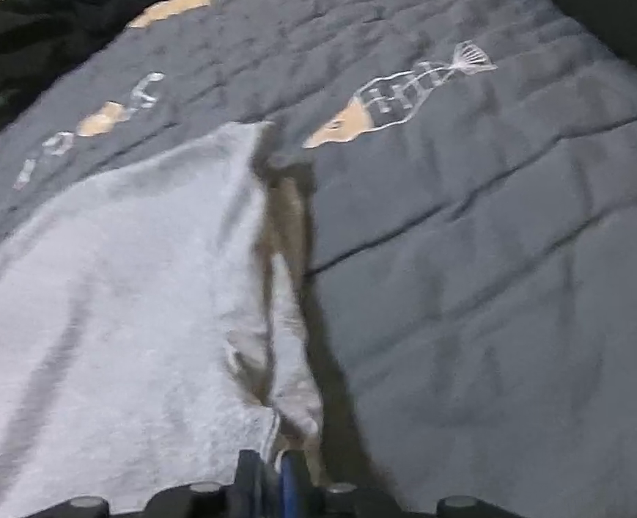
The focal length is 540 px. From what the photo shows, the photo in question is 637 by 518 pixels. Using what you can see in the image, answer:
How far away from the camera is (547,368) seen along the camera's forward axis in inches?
7.44

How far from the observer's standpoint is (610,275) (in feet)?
0.653

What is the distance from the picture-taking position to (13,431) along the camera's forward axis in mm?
258

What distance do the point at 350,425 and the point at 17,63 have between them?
0.865m

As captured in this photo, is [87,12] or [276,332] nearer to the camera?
[276,332]

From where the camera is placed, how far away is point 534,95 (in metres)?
0.290

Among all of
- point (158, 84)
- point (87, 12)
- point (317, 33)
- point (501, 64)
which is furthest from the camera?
point (87, 12)

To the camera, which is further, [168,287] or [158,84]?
[158,84]

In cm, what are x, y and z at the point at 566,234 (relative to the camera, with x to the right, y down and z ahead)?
(10.8, -1.3, 22.0)

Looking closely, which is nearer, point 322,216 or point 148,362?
point 148,362

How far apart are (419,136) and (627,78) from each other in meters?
0.134

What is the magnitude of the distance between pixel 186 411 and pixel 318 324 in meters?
0.072

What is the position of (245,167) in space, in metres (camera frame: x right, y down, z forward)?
(-0.038, -0.049, 0.287)

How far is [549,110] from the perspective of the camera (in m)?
0.276

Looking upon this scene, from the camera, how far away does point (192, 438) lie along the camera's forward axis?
0.195m

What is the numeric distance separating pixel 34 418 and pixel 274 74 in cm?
33.1

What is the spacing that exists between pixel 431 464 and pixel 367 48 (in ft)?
1.088

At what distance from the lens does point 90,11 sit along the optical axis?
842 millimetres

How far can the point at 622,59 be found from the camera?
0.944 ft

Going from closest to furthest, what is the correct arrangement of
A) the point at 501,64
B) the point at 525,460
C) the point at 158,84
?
the point at 525,460, the point at 501,64, the point at 158,84

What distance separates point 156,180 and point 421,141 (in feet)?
0.542

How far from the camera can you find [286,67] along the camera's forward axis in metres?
0.451

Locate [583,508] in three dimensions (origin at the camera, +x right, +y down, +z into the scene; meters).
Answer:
(0.092, 0.080, 0.155)
